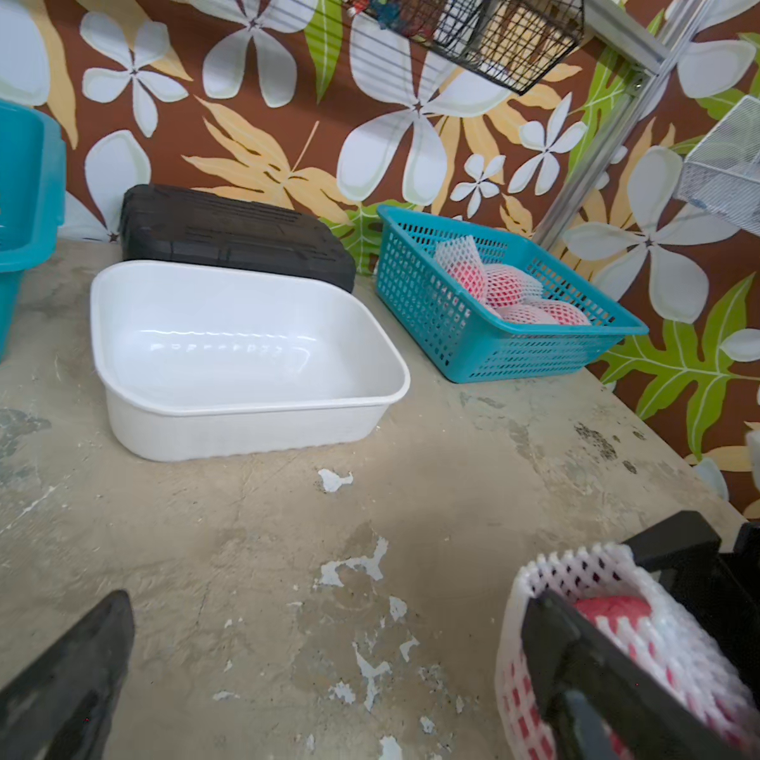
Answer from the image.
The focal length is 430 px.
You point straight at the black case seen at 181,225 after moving 0.15 metres left and 0.02 metres up.
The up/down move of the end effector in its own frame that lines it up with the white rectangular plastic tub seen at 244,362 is 0.08 metres down.
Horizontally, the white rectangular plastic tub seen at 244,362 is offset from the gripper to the left.
